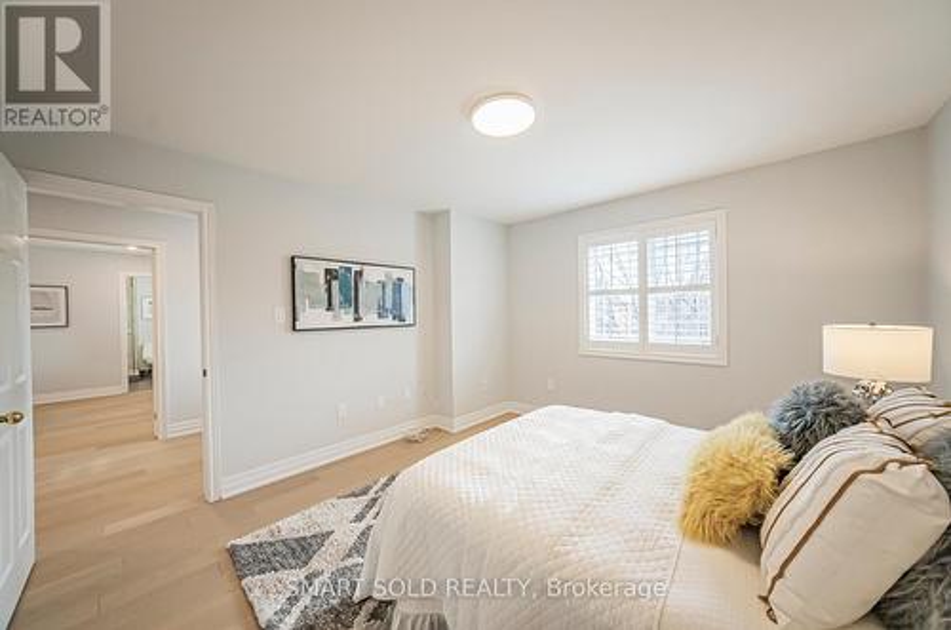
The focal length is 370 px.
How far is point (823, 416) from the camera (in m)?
1.195
